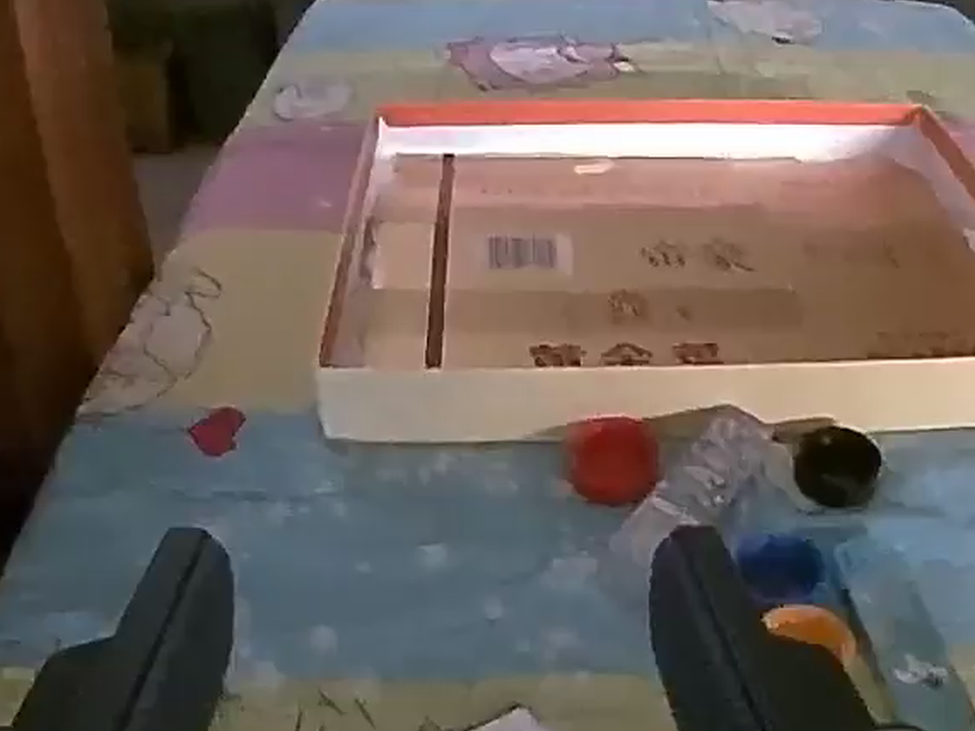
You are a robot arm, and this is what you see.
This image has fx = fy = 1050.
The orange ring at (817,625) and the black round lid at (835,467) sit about 0.073 m from each other.
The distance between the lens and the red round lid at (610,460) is 0.348 m.
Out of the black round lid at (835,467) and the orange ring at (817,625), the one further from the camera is the black round lid.
